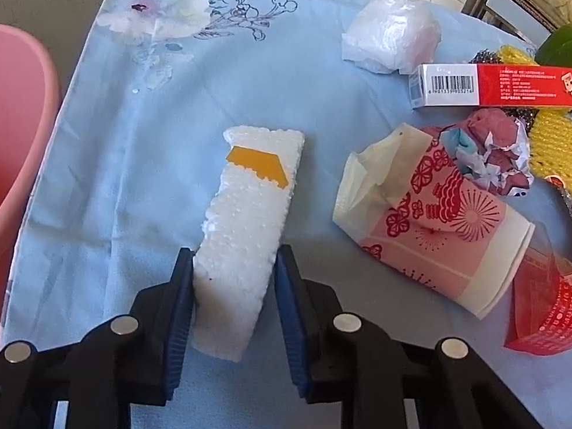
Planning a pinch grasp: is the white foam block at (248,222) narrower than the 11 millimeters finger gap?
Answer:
no
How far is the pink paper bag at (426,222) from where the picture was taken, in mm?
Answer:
Estimated at 129 millimeters.
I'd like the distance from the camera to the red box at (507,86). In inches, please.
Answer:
The depth is 6.1 inches.
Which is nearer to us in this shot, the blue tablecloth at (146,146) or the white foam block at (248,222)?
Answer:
Going with the white foam block.
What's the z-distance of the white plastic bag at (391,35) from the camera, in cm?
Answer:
Looks like 18.4 centimeters.
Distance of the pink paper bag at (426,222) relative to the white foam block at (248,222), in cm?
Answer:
Just about 7.2 centimeters.
